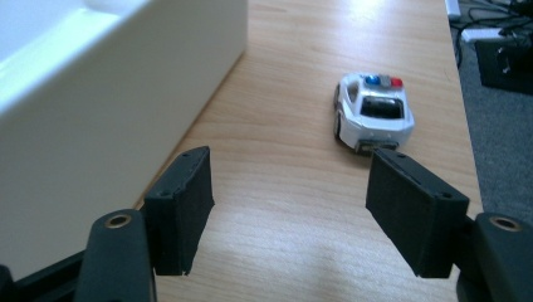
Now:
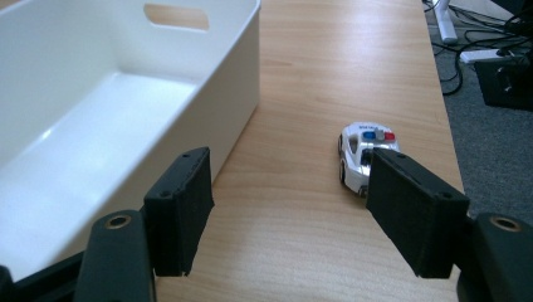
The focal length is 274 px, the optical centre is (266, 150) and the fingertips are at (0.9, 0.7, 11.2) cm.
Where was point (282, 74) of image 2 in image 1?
[274, 21]
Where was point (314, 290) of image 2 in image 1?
[297, 254]
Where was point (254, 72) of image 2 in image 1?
[242, 17]
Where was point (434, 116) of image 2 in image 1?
[444, 72]
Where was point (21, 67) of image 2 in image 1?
out of view
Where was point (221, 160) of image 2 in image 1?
[198, 108]
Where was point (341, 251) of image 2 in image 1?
[331, 212]
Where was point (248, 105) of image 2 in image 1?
[232, 52]
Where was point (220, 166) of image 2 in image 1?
[196, 115]
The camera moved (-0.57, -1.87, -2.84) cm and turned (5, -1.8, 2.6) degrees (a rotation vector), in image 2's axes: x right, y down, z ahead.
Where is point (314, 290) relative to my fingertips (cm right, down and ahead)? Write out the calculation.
Match in image 1: (297, 254)
Lens distortion: small
Corrected for the turn = (297, 254) rotated by (-5, 1.8, -2.6) degrees = (313, 281)
Shift in y = 281 - 290 = -9 px, too small to triangulate
Estimated depth ~ 16.1 cm
Right of the camera = (x - centre x) * depth / focal length = (314 - 266) * 16.1 / 274 = 2.8 cm
Down from the camera = (y - centre y) * depth / focal length = (290 - 150) * 16.1 / 274 = 8.2 cm
Offset = (right, down, depth) - fingertips = (2.8, 8.2, 16.1) - (0.9, 0.7, 11.2) = (1.9, 7.5, 4.9) cm
Between the fingers? no
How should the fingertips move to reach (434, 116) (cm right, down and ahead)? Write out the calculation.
Match in image 1: (444, 72)
Lens distortion: small
Corrected for the turn = (444, 72) rotated by (-5, 1.8, -2.6) degrees = (449, 88)
Shift in y = 88 - 116 = -28 px
Pixels from centre = 88 - 150 = -62 px
Depth = (focal length * move down - pixels from centre * move ahead) / shift = (274 * (-1.87) - (-62) * (-2.84)) / (-28) = (-512.38 - 176.08) / (-28) = -688.46 / (-28) = 24.6 cm
Right of the camera = (x - centre x) * depth / focal length = (434 - 266) * 24.6 / 274 = 15.1 cm
Down from the camera = (y - centre y) * depth / focal length = (116 - 150) * 24.6 / 274 = -3.1 cm
Offset = (right, down, depth) - fingertips = (15.1, -3.1, 24.6) - (0.9, 0.7, 11.2) = (14.2, -3.8, 13.4) cm
Between the fingers? no
